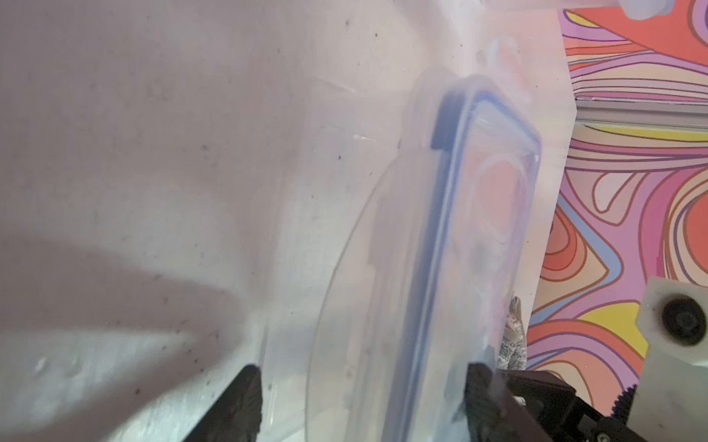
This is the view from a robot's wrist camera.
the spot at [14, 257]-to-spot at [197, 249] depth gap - 27 millimetres
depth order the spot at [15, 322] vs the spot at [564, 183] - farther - the spot at [564, 183]
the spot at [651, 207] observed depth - 546 millimetres
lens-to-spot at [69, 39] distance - 61 millimetres
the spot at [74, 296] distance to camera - 72 millimetres
